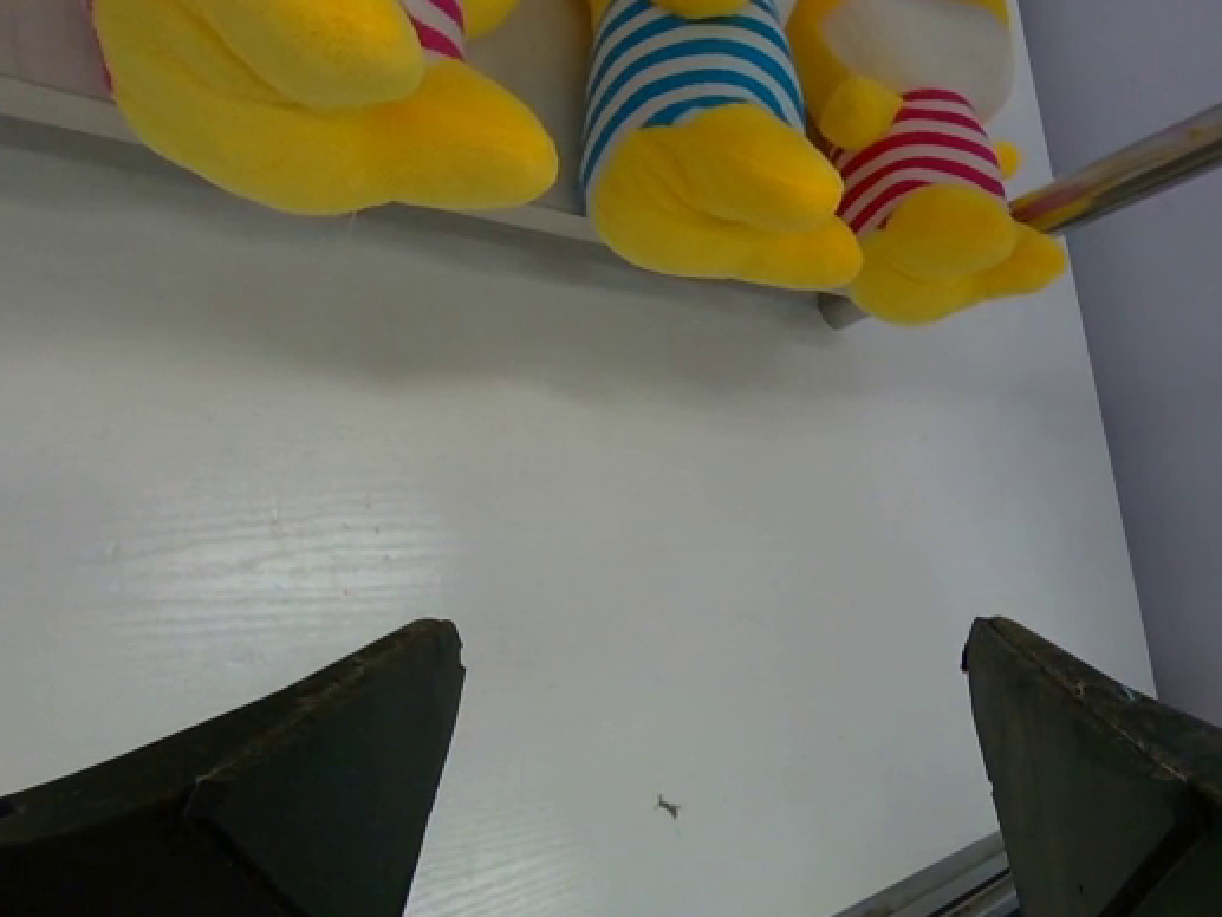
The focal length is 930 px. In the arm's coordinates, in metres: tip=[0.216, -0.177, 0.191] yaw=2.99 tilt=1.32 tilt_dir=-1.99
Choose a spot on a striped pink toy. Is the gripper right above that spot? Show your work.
Striped pink toy: at (939, 142)
Where the gripper would land: (285, 729)
Error right in the picture ≈ 0.175 m
Error up in the picture ≈ 0.237 m
Picture right, in the arm's axes = (cos(yaw), sin(yaw)) = (cos(2.99), sin(2.99)) = (-0.989, 0.151)
Picture up, in the arm's axes = (-sin(yaw), cos(yaw)) = (-0.151, -0.989)
Move = error right * picture right + error up * picture up = 0.175 * (-0.989, 0.151) + 0.237 * (-0.151, -0.989) = (-0.209, -0.208) m
Target = tip + move = (0.216, -0.177) + (-0.209, -0.208) = (0.007, -0.385) m
Distance to move = sqrt((-0.209)^2 + (-0.208)^2) = 0.295 m
Lined up (within 0.02 m)? 0.295 >= 0.02, so no
